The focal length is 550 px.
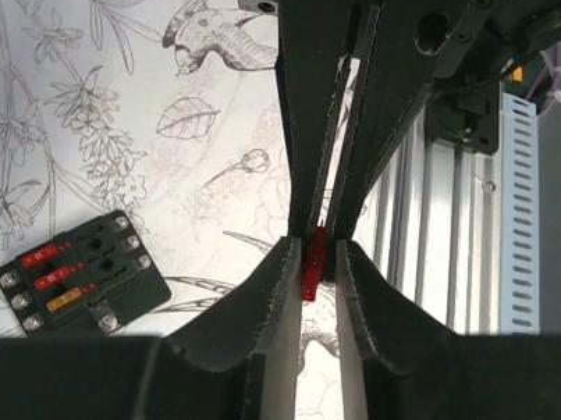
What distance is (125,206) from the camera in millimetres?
385

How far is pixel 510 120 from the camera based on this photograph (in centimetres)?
48.9

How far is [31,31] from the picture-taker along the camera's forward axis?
400 mm

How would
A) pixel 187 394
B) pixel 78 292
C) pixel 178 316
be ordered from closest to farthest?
pixel 187 394 → pixel 78 292 → pixel 178 316

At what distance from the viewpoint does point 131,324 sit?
1.199 ft

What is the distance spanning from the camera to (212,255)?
0.391m

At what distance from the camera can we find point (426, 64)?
0.124 meters

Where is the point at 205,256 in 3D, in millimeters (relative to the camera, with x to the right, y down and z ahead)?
(-52, 32, 389)

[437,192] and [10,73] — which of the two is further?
[437,192]

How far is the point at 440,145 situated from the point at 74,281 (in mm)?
308

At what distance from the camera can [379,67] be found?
0.126 m

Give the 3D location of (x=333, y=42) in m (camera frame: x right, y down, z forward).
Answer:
(0.012, -0.039, 0.124)

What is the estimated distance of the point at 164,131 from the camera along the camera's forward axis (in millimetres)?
406

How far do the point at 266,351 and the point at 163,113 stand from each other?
35.6 cm

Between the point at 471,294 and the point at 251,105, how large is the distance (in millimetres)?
232

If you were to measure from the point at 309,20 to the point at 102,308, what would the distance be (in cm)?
28.2

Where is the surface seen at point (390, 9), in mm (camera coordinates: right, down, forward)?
(24, -44, 117)

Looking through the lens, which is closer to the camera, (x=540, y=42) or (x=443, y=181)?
(x=540, y=42)

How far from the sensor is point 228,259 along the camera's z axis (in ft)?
1.291

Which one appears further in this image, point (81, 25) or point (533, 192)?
point (533, 192)

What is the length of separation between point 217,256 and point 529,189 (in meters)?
0.284

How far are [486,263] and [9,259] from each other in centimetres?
35.1

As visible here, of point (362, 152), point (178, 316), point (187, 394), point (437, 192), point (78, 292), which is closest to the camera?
point (187, 394)
